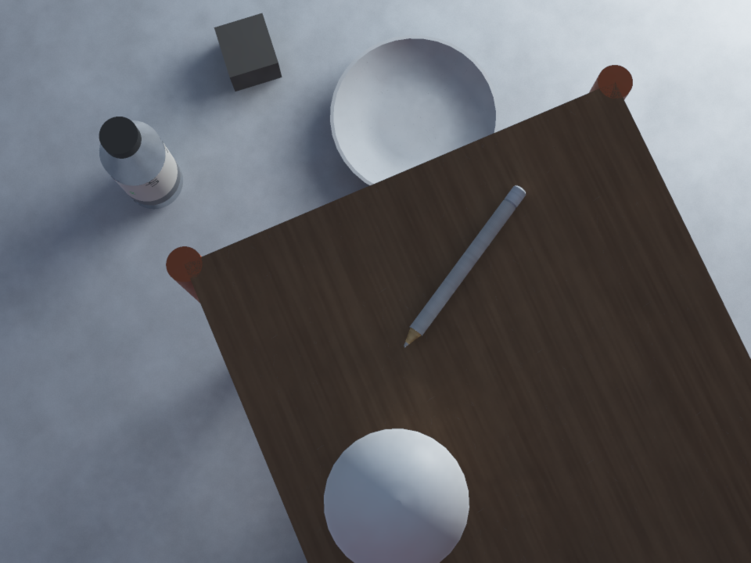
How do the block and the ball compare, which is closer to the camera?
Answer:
The ball.
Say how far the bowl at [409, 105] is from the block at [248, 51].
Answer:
150 mm.
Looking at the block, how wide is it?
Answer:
44 mm.
